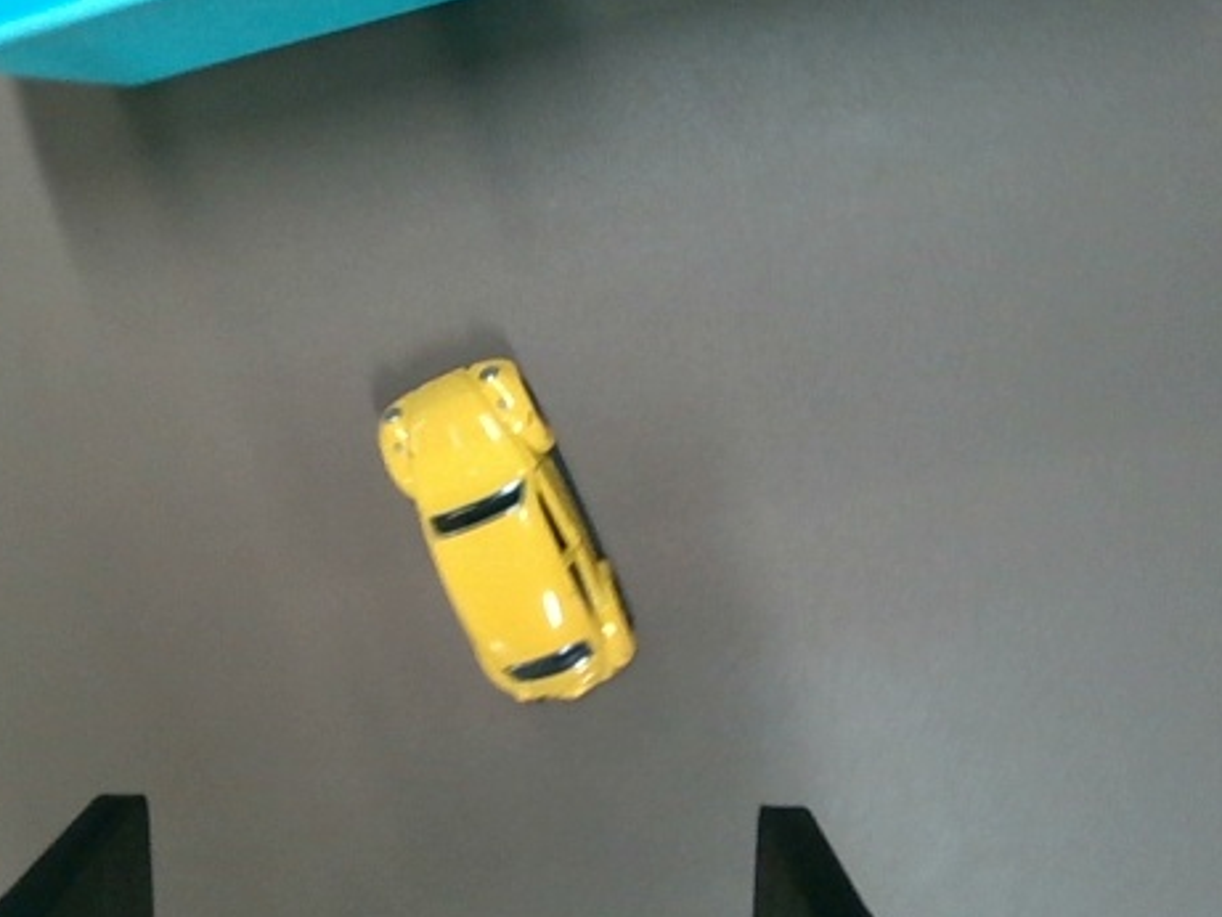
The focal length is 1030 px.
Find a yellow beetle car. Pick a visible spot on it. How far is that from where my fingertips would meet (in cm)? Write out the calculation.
Where the fingertips would meet: pixel (455, 860), depth ≈ 16.4 cm
Yellow beetle car: pixel (467, 441), depth ≈ 29.5 cm
Forward = object depth - fingertip depth = 29.5 - 16.4 = 13.1 cm
Right of the fingertips ≈ -0.5 cm
Down from the fingertips ≈ -7.1 cm
Total distance = √(forward² + right² + down²) = √(13.1² + (-0.5)² + (-7.1)²) = 14.9 cm
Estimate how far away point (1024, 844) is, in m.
0.33
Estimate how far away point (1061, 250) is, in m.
0.29
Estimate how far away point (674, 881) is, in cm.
34.8
